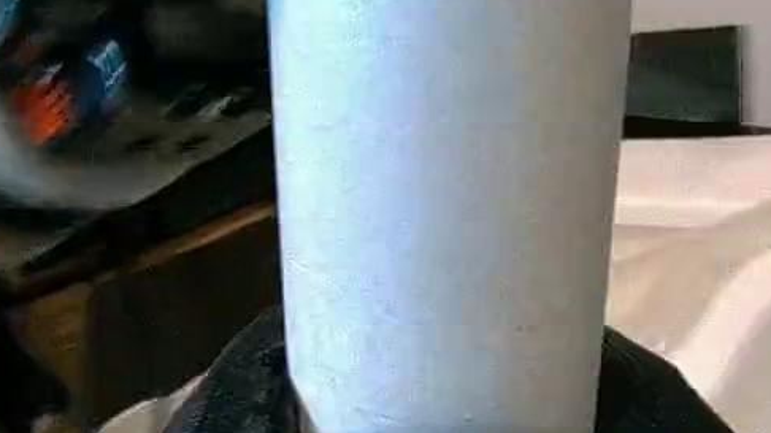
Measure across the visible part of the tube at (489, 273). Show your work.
Real span ≈ 3.8 cm
Edges: (283, 273), (605, 273)
Span in the image = 605 - 283 = 322 px
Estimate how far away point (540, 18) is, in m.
0.060
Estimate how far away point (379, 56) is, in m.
0.061
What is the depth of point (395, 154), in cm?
6.3
